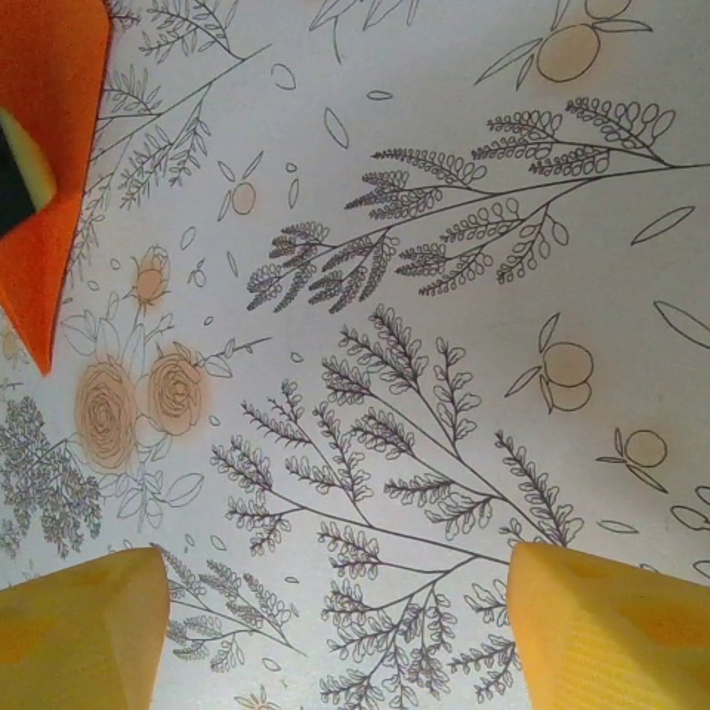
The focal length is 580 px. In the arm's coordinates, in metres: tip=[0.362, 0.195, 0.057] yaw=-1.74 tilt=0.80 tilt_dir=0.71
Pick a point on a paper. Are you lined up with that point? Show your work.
Paper: at (525, 203)
Where the gripper would land if lowered vertically: (457, 520)
Offset right in the picture: about 0.018 m
Offset up in the picture: about 0.066 m
Picture right, in the arm's axes = (cos(yaw), sin(yaw)) = (cos(-1.74), sin(-1.74)) = (-0.168, -0.986)
Picture up, in the arm's axes = (-sin(yaw), cos(yaw)) = (0.986, -0.168)
Move = offset right * picture right + offset up * picture up = 0.018 * (-0.168, -0.986) + 0.066 * (0.986, -0.168) = (0.062, -0.029) m
Target = tip + move = (0.362, 0.195) + (0.062, -0.029) = (0.424, 0.166) m
Length of the move = sqrt(0.062^2 + (-0.029)^2) = 0.068 m
Lined up (within 0.02 m)? 0.068 >= 0.02, so no
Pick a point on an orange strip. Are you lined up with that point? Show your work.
Orange strip: at (28, 58)
Where the gripper would land if lowered vertically: (457, 520)
Offset right in the picture: about -0.162 m
Offset up in the picture: about 0.154 m
Picture right, in the arm's axes = (cos(yaw), sin(yaw)) = (cos(-1.74), sin(-1.74)) = (-0.168, -0.986)
Picture up, in the arm's axes = (-sin(yaw), cos(yaw)) = (0.986, -0.168)
Move = offset right * picture right + offset up * picture up = -0.162 * (-0.168, -0.986) + 0.154 * (0.986, -0.168) = (0.179, 0.134) m
Target = tip + move = (0.362, 0.195) + (0.179, 0.134) = (0.541, 0.329) m
Length of the move = sqrt(0.179^2 + 0.134^2) = 0.224 m
Lined up (within 0.02 m)? 0.224 >= 0.02, so no
